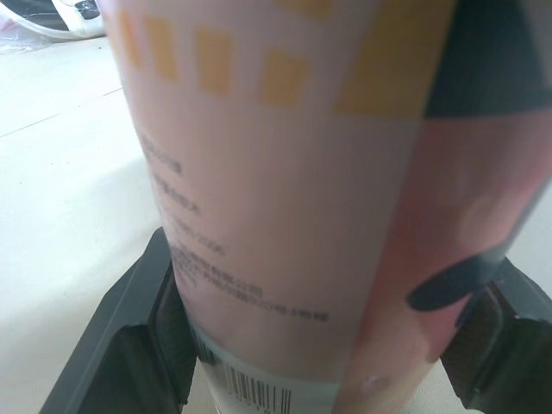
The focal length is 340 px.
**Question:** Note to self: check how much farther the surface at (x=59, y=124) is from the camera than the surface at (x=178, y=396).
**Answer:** The surface at (x=59, y=124) sits 0.189 metres further back.

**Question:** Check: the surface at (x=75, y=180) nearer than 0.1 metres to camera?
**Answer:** No.

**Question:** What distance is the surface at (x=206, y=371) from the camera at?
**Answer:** Somewhere near 0.071 metres.

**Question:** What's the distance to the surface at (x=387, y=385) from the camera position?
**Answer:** Looks like 0.059 metres.

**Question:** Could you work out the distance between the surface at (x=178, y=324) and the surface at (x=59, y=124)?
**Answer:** I get 0.254 metres.

